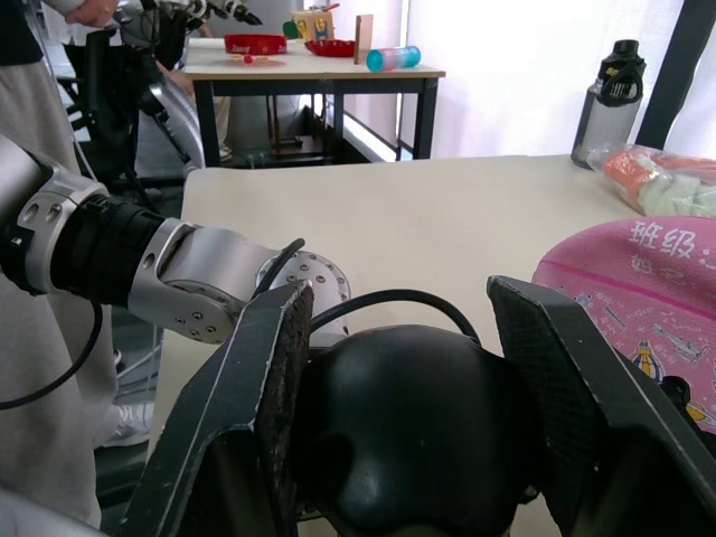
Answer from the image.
Operator: What's the z-distance of the spot at [622, 176] from the camera, in meters? Answer in JSON.
Robot: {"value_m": 0.605}
Operator: Would you say the spot at [74, 263] or the person seen at [35, 102] is farther from the camera? Answer in JSON.
Robot: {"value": "person seen at [35, 102]"}
Operator: Estimate how far from the lens the spot at [48, 426] is. I need it in meters. Answer in JSON.
Robot: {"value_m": 0.661}
Operator: Is the camera closer to the spot at [62, 443] than to the spot at [619, 323]? Answer in JSON.
Robot: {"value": false}
Operator: Is the spot at [88, 185] more distant from the camera than 0.59 metres? Answer in JSON.
Robot: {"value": false}
Operator: Checking: how far is the spot at [191, 200] from my camera right now, in meters? Answer in JSON.
Robot: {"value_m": 0.620}
Operator: what is distance between the person seen at [35, 102] and the spot at [622, 176]
I need it in meters. Answer in JSON.
Robot: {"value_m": 0.839}
